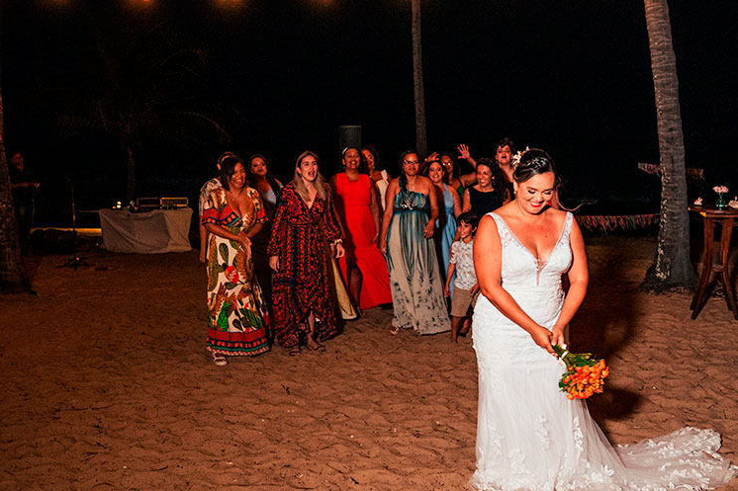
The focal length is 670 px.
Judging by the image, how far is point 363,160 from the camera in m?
8.38

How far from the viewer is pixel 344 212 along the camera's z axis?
7.86 meters

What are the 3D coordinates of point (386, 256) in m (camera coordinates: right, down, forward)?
(0.20, 0.12, 7.46)

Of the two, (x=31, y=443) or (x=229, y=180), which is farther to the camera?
(x=229, y=180)

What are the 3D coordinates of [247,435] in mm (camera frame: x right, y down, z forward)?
(-855, 1352, 4835)

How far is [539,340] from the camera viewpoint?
3.54m

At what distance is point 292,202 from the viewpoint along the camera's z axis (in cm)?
647

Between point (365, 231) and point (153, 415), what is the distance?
3.48 m

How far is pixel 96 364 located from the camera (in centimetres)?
658

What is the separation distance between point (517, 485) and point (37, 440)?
3374mm

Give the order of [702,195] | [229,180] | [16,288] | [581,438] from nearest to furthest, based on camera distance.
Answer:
[581,438], [229,180], [16,288], [702,195]

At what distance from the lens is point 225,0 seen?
1349 cm

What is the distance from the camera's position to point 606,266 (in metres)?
10.9

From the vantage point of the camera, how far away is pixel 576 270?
145 inches

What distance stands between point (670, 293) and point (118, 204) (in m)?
11.1

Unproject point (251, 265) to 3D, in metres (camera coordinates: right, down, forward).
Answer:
(-1.10, 0.19, 6.44)

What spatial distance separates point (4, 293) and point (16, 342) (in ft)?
8.87

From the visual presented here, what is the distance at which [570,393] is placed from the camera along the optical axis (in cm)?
340

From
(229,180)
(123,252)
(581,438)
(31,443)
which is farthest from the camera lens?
(123,252)

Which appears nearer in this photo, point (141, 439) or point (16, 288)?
point (141, 439)

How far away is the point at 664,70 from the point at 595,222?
6750 millimetres

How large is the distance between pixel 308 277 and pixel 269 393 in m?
1.40

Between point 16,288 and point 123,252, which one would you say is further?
point 123,252
